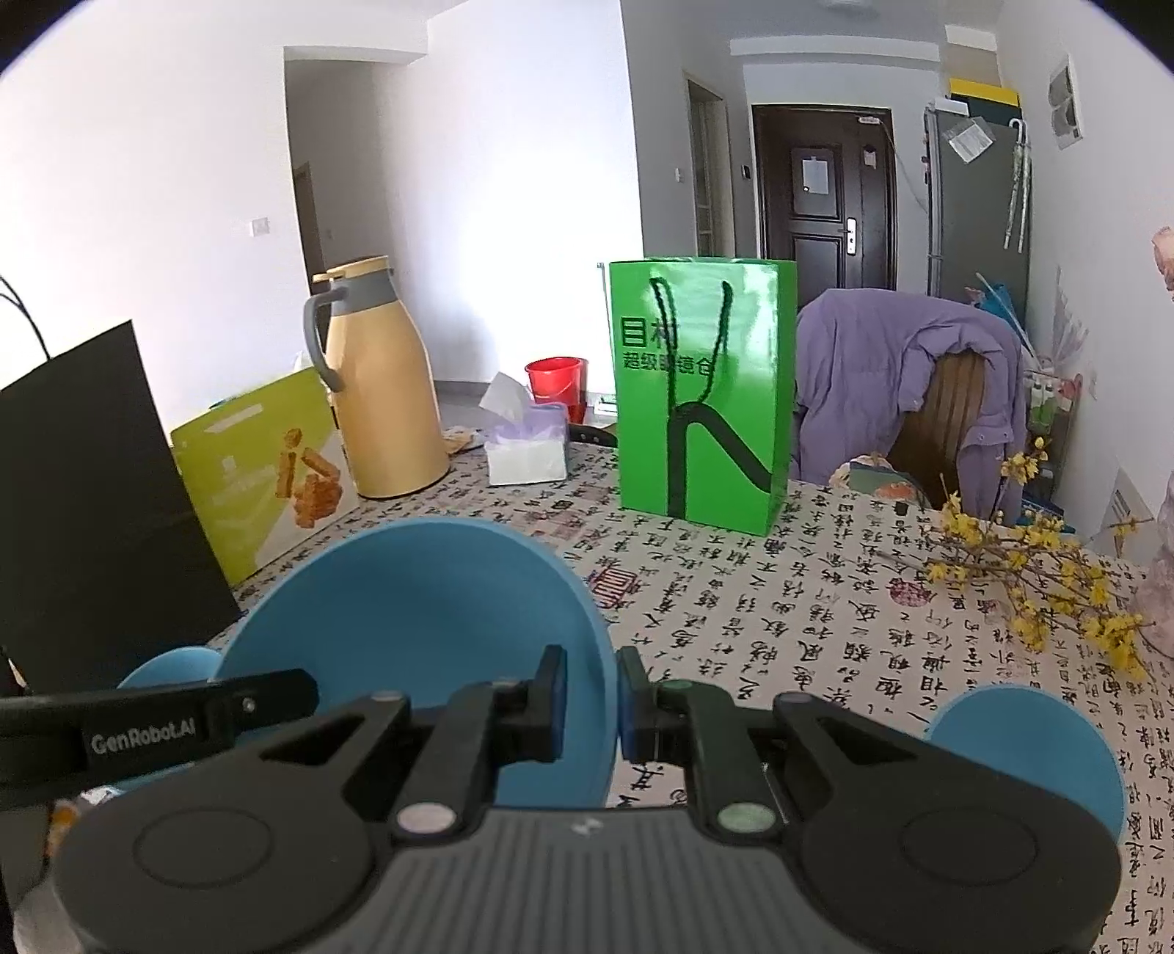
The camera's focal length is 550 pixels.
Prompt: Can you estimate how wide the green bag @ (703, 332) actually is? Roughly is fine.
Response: 19 centimeters

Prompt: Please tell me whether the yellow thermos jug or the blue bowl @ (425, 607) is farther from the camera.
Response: the yellow thermos jug

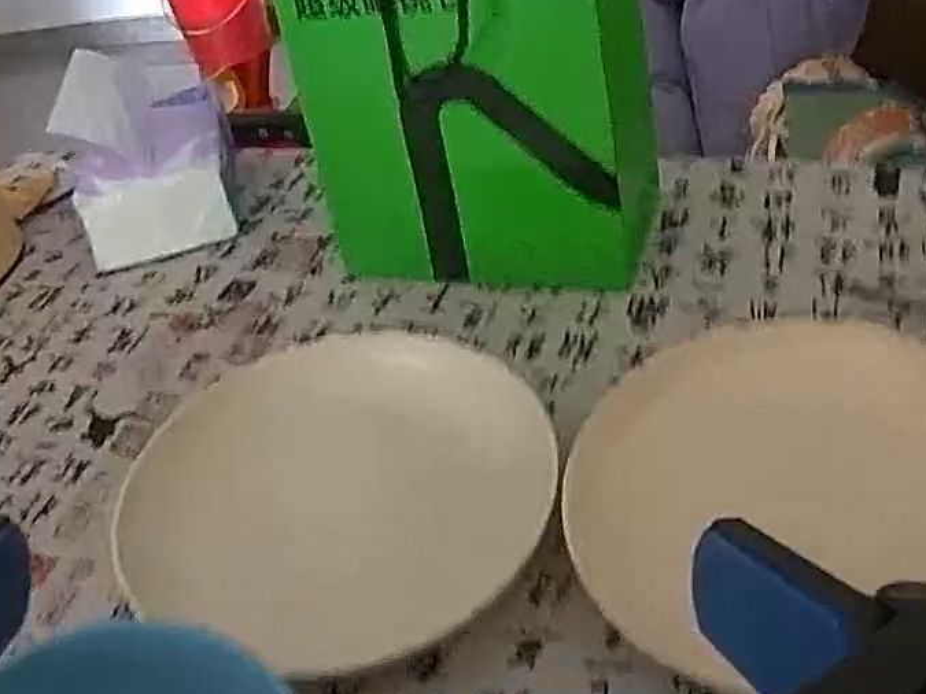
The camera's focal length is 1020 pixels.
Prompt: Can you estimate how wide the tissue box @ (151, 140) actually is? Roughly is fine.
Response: 11 centimeters

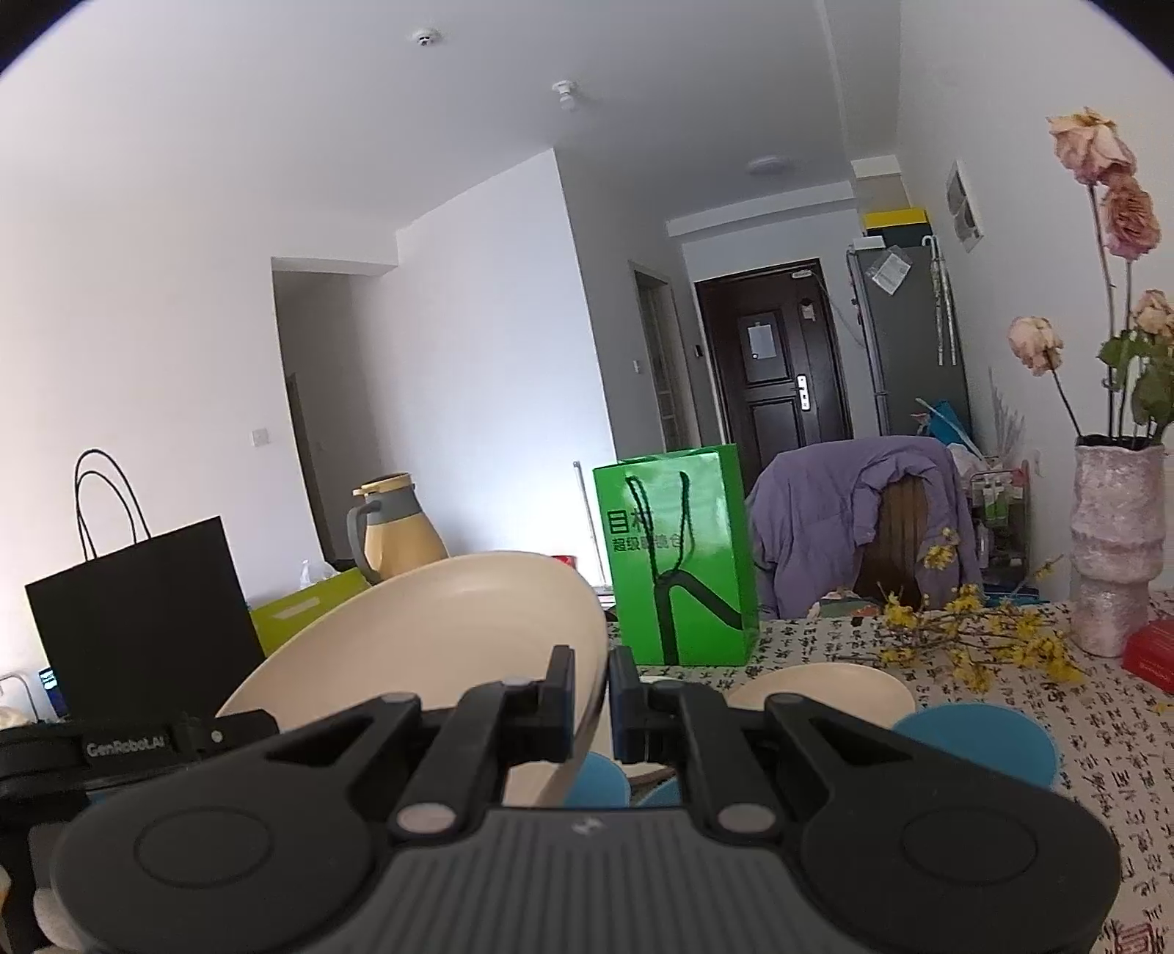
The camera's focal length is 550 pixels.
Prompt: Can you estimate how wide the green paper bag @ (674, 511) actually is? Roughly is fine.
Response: 19 centimeters

